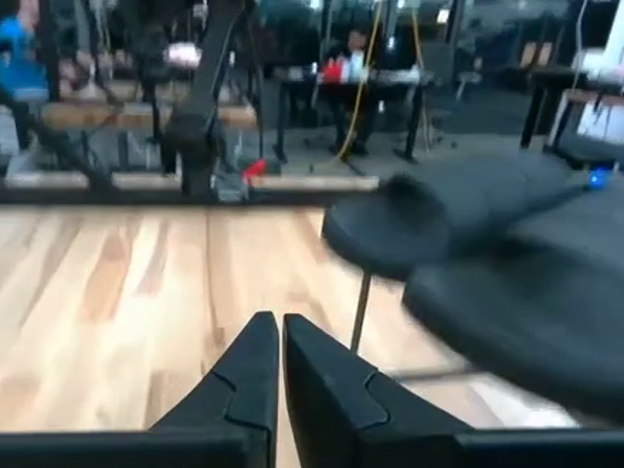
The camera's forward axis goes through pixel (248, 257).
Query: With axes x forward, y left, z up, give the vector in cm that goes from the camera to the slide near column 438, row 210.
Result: (23.8, -10.0, 2.2)
